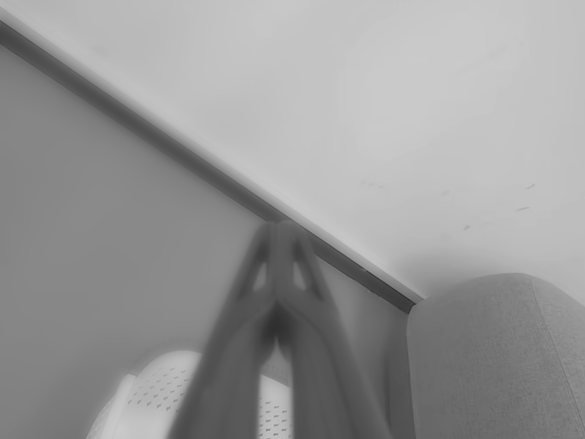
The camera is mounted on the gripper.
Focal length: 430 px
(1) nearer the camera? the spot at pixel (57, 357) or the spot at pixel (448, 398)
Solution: The spot at pixel (57, 357) sits closer.
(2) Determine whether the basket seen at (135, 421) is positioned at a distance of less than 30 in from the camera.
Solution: Yep.
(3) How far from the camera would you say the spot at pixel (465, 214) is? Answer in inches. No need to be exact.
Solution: 30 in.
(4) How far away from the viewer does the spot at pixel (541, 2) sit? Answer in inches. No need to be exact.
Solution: I'd estimate 21 in.
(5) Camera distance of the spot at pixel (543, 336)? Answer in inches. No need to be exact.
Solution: It's 23 in away.
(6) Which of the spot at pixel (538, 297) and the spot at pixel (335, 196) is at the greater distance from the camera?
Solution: The farther one is the spot at pixel (335, 196).
